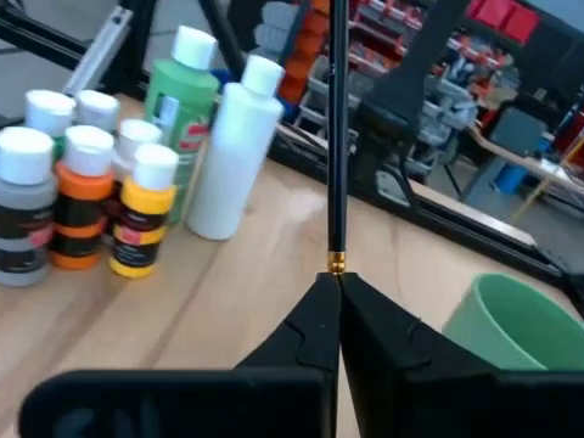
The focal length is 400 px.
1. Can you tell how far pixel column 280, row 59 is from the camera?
226.9 cm
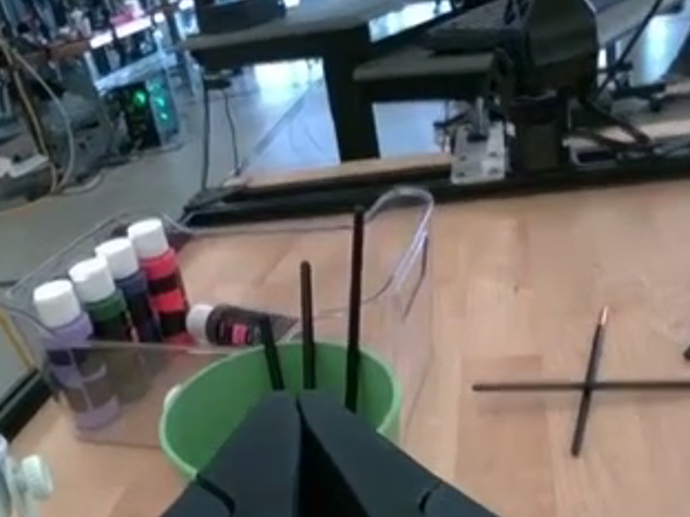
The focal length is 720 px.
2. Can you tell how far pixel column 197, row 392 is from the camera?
27.4 cm
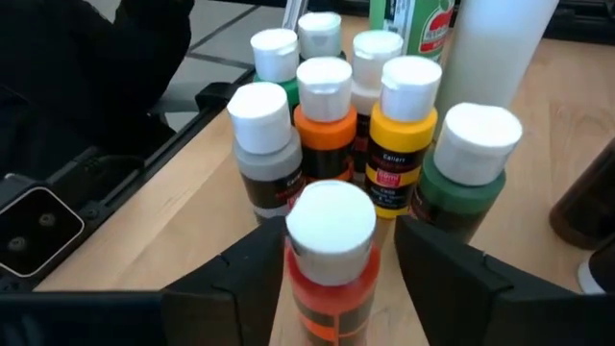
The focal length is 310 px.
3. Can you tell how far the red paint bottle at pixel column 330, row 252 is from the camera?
8.5 cm
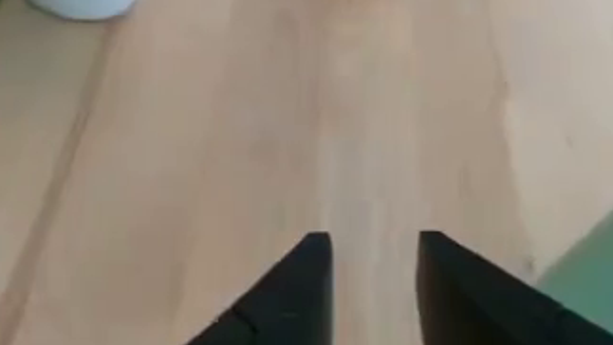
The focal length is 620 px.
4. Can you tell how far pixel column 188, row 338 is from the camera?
20.5 cm
